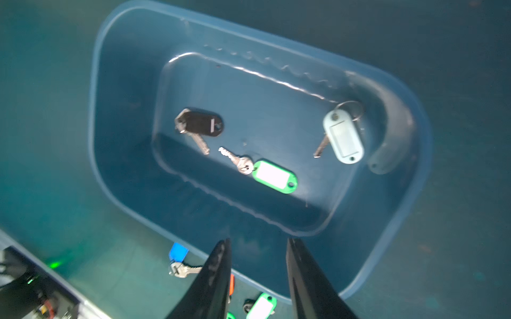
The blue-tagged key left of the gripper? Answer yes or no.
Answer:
Yes
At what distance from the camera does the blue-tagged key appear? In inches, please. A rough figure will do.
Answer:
Approx. 10 inches
